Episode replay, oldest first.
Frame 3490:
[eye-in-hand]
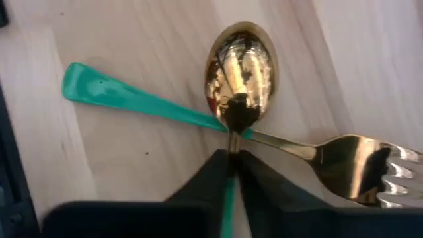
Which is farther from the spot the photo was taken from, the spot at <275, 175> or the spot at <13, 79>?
spot at <13, 79>
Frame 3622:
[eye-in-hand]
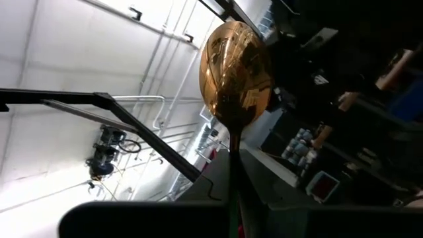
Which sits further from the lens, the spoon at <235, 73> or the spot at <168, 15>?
spot at <168, 15>
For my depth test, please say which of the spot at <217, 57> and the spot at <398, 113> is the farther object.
spot at <398, 113>
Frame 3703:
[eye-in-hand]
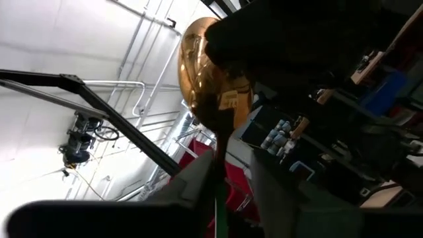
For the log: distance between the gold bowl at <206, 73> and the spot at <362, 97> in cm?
289.0
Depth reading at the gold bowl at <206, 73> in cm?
9.3
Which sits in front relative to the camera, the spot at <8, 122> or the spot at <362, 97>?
spot at <8, 122>
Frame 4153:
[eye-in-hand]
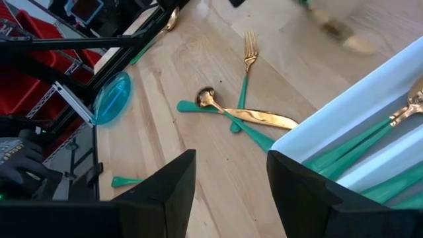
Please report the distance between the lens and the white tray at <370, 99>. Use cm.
20.9
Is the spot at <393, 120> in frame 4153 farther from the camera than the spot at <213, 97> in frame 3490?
yep
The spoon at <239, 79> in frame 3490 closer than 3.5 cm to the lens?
nope
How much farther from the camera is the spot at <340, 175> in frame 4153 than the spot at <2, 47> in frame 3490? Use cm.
11.7
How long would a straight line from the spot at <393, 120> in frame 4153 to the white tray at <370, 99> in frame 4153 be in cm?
3.0
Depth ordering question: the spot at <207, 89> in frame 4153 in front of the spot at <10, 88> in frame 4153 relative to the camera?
yep
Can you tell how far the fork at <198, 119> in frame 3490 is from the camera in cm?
10.0
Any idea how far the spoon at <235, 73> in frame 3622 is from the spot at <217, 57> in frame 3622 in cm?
1.2
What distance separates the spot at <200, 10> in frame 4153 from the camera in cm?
50.9
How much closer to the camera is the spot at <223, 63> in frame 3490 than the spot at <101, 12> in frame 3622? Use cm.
193.8
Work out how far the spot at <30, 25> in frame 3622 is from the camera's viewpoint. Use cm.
166.6
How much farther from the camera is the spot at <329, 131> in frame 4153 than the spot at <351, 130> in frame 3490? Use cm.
13.5
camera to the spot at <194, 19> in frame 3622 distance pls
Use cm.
306.6
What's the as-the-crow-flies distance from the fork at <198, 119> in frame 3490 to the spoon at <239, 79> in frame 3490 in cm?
2.7
